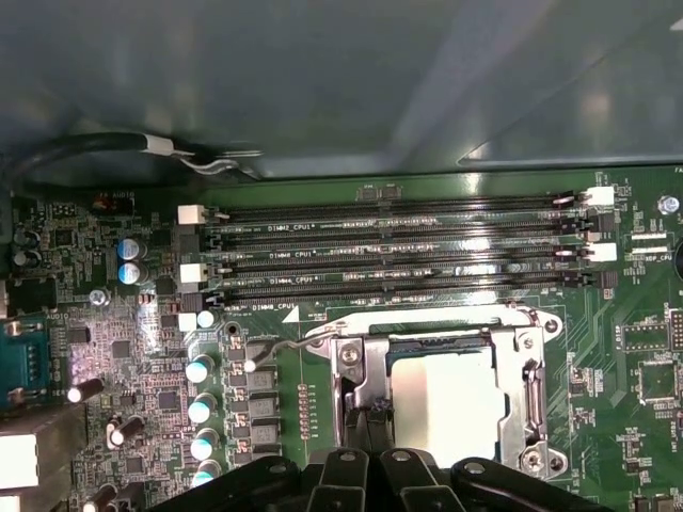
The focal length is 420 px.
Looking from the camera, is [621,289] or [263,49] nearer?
[263,49]

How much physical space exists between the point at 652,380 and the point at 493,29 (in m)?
0.173

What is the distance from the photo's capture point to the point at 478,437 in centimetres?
16.2

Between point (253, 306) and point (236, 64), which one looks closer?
point (236, 64)

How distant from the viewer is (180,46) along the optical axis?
7.1 cm

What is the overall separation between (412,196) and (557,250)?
62mm

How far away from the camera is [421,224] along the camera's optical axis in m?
0.167

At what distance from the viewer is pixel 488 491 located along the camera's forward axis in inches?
3.93

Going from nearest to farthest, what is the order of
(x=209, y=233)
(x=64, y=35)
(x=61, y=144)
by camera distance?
(x=64, y=35) → (x=61, y=144) → (x=209, y=233)

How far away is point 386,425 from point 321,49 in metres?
0.124

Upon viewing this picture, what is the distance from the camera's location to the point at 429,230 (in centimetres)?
16.7

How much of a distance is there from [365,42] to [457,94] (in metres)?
0.032

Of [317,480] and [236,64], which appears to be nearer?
[236,64]

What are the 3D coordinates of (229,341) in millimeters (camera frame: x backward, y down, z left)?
(-165, 31, 43)

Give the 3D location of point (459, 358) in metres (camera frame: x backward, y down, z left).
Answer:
(-0.161, 0.037, -0.046)

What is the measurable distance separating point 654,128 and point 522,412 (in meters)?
0.109

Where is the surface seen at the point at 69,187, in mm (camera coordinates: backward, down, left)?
(-147, -26, 95)

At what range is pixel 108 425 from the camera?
160 mm

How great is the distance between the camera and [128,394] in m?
0.164

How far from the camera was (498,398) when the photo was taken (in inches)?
6.43

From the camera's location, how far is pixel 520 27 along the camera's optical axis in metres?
0.066

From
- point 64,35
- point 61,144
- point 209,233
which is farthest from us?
point 209,233

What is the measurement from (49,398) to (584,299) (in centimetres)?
21.5
